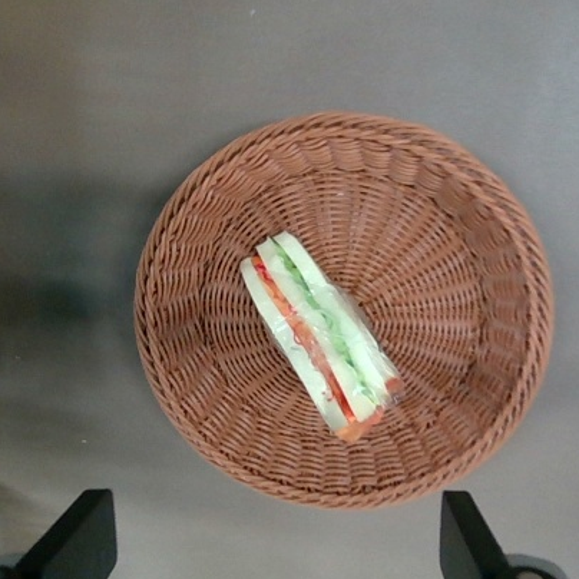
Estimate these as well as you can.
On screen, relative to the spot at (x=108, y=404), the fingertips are lower.
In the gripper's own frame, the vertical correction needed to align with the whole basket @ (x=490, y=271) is 4.7 cm up.
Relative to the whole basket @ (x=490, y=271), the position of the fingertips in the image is lower.
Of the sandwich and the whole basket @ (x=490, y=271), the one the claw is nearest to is the sandwich.
